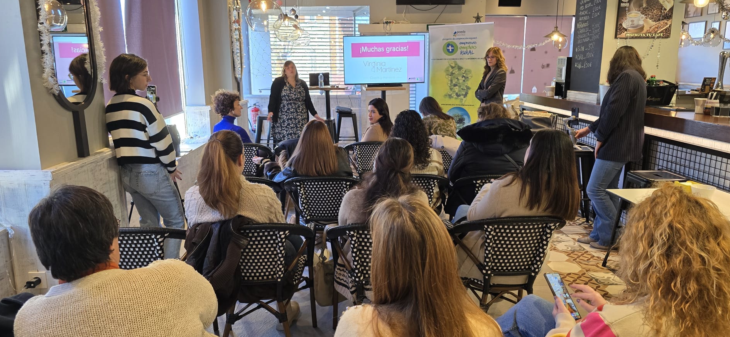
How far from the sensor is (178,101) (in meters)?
5.32

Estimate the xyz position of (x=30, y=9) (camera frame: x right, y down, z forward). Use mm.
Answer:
(-1688, -805, 2367)

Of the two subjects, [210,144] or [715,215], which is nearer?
[715,215]

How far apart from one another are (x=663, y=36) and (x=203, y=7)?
5266 millimetres

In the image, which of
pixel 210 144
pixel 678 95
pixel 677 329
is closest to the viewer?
pixel 677 329

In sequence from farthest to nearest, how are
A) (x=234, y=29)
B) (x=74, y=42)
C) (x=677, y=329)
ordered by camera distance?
1. (x=234, y=29)
2. (x=74, y=42)
3. (x=677, y=329)

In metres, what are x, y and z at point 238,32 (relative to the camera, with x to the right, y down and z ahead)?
(-1.75, -1.88, 6.47)

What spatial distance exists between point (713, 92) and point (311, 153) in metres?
3.25

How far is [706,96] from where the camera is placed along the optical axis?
16.6 feet

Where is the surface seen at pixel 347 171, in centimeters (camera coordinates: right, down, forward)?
(-12, 2, 313)

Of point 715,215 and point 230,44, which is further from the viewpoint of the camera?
point 230,44

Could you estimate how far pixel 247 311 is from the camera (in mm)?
2652

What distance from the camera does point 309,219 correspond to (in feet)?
10.0

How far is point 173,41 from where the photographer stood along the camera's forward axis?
17.2ft

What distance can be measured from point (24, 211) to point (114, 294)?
5.98 ft

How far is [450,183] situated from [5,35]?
2.61m

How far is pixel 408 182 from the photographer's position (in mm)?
2306

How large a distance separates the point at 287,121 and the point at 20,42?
364 cm

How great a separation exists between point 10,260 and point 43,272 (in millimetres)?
165

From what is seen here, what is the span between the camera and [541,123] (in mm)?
4800

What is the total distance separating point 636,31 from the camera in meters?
5.01

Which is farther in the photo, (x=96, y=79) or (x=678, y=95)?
(x=678, y=95)

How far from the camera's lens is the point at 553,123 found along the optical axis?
198 inches
